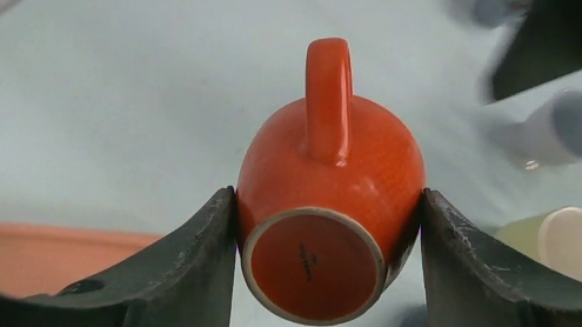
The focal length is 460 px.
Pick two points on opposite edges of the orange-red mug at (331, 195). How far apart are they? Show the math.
Actual size: about 6.5 cm
Opposite edges: (266, 305), (384, 108)
Apparent size = sqrt((384 - 266)^2 + (305 - 108)^2) = 230 px
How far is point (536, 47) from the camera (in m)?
0.224
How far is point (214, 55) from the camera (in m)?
0.514
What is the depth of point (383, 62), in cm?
56.1
